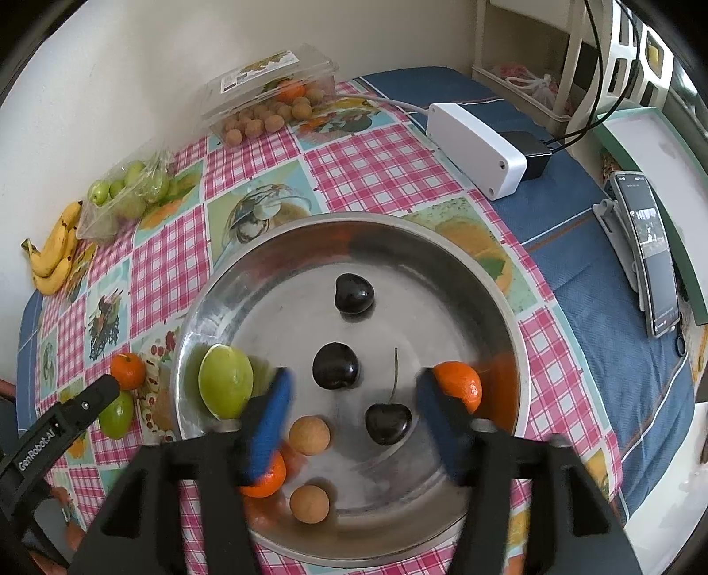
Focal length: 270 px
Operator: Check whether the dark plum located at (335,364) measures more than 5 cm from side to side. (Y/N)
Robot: N
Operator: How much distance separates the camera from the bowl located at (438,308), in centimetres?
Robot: ~17.7 cm
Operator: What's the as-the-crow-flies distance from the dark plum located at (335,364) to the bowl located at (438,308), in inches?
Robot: ~3.1 in
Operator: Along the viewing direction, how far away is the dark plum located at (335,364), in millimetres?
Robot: ~155 mm
